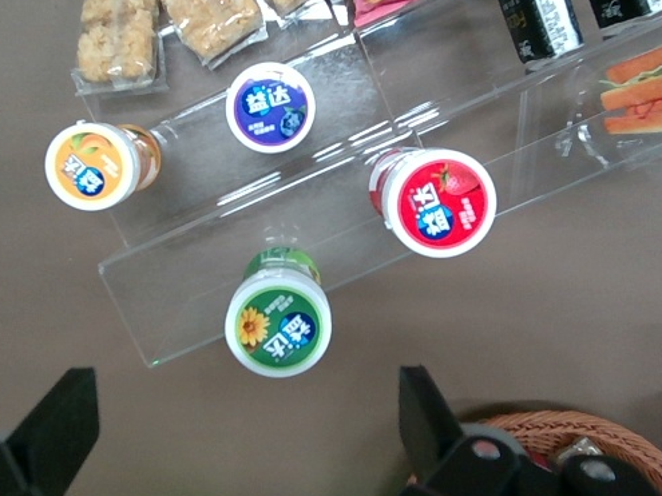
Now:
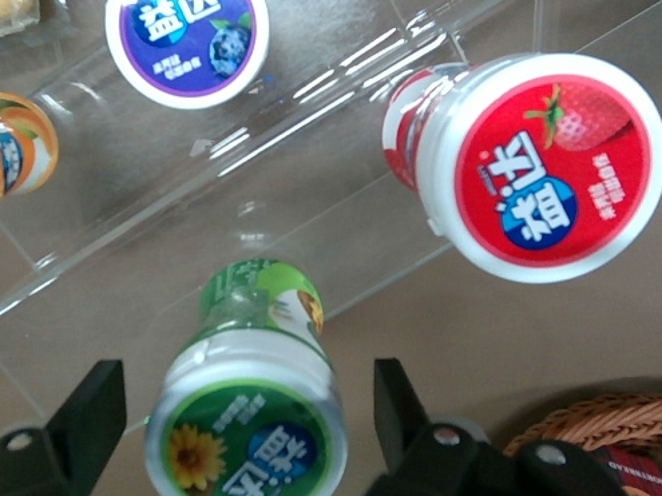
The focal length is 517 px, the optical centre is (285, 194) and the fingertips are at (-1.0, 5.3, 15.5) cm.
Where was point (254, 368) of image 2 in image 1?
[290, 282]
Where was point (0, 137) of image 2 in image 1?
[141, 152]
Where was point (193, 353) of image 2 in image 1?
[257, 274]
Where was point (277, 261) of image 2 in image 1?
[296, 250]
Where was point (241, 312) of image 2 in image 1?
[280, 262]
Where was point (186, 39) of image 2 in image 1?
[269, 114]
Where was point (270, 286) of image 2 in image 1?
[294, 259]
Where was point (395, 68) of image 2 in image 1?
[383, 145]
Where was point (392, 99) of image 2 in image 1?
[377, 163]
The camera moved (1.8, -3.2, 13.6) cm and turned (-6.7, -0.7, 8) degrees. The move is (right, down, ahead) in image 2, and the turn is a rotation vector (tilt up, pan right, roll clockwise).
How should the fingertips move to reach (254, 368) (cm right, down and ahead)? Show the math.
Same point in image 1: (290, 282)
Lens distortion: small
Corrected for the turn = (290, 282) rotated by (6.7, 0.7, -8) degrees = (304, 219)
Disparity in y = 219 - 368 = -149 px
Pixels from centre = 219 - 194 = 25 px
Depth = (focal length × move down - pixels from centre × move ahead) / disparity = (517 × (-3.2) - 25 × 13.6) / (-149) = (-1654.4 - 340) / (-149) = -1994.4 / (-149) = 13.4 cm
Right of the camera = (x - centre x) × depth / focal length = (254 - 285) × 13.4 / 517 = -0.8 cm
Down from the camera = (y - centre y) × depth / focal length = (368 - 194) × 13.4 / 517 = 4.5 cm
Offset = (right, down, depth) - fingertips = (-0.8, 4.5, 13.4) - (-1.0, 5.3, 15.5) = (0.2, -0.8, -2.1) cm
Would the fingertips close on that exact spot? maybe
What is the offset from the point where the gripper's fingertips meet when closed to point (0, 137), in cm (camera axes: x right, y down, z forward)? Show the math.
Same point in image 1: (141, 152)
Lens distortion: small
Corrected for the turn = (141, 152) rotated by (6.7, 0.7, -8) degrees = (137, 111)
Disparity in x = 137 - 0 = 137 px
Pixels from centre = 137 - 285 = -148 px
Depth = (focal length × move right - pixels from centre × move ahead) / disparity = (517 × 1.8 - (-148) × 13.6) / 137 = (930.6 - (-2012.8)) / 137 = 2943.4 / 137 = 21.5 cm
Right of the camera ≈ -12.0 cm
Down from the camera ≈ -2.4 cm
Offset = (right, down, depth) - fingertips = (-12.0, -2.4, 21.5) - (-1.0, 5.3, 15.5) = (-11.0, -7.7, 6.0) cm
Would the fingertips close on that exact spot? no
